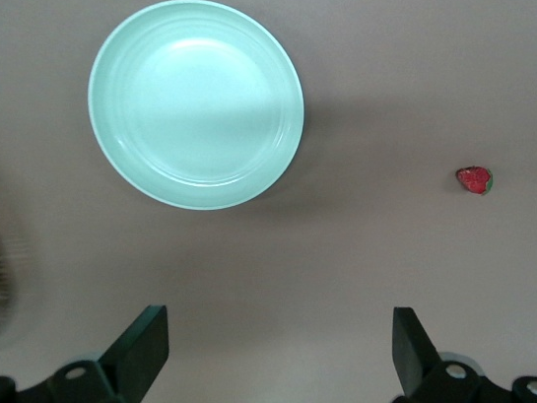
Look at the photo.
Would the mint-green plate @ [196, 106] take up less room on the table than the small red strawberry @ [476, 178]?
No.

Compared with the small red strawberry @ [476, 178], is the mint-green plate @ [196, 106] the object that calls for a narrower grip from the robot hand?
No.

